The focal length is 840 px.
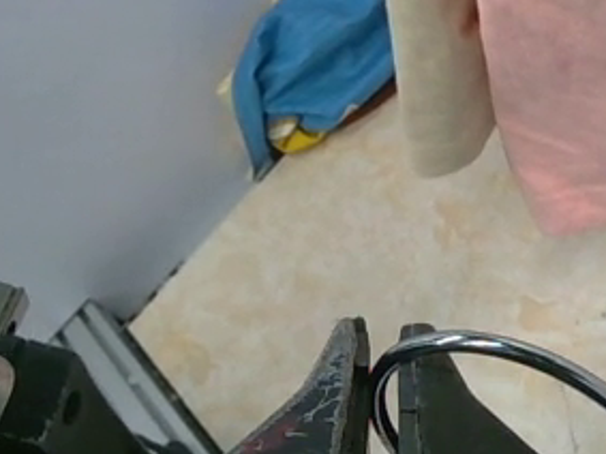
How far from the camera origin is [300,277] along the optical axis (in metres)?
0.751

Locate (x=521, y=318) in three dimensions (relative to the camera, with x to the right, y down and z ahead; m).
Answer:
(0.164, 0.068, 0.615)

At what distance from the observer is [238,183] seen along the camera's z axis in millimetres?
864

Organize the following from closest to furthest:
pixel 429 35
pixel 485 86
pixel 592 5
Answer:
pixel 592 5 → pixel 429 35 → pixel 485 86

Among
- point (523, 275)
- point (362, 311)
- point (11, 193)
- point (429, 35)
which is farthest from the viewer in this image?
point (11, 193)

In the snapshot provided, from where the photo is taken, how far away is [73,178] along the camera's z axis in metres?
0.795

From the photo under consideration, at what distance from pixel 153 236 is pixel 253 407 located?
0.241 meters

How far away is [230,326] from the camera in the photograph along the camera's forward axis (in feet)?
2.508

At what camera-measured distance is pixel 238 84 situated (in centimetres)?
78.4

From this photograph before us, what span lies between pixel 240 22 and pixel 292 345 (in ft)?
1.039

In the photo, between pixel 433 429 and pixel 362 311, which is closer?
pixel 433 429

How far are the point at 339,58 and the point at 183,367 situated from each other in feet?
1.026

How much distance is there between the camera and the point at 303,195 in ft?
2.621

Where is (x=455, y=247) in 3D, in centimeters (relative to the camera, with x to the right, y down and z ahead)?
(12.5, 1.7, 67.9)

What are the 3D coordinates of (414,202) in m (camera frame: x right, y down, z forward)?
(0.098, -0.022, 0.725)

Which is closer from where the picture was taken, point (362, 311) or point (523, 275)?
point (523, 275)

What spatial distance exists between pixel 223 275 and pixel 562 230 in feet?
1.392

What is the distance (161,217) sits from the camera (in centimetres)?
86.3

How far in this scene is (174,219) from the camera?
873 millimetres

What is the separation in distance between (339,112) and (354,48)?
61mm

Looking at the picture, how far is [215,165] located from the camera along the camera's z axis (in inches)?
34.40

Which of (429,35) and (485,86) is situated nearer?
(429,35)

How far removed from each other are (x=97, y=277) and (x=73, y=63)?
0.218 meters
